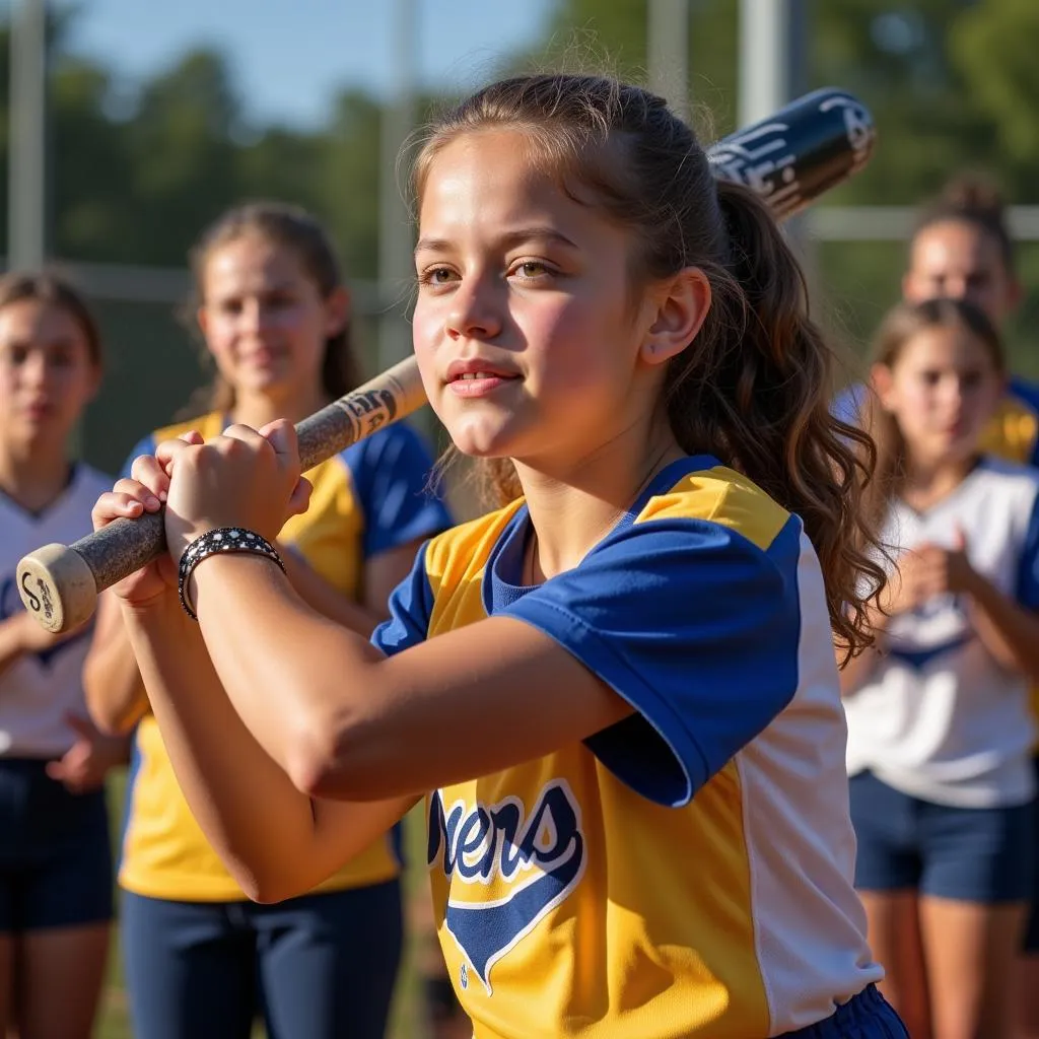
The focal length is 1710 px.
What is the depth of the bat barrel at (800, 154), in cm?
274.4
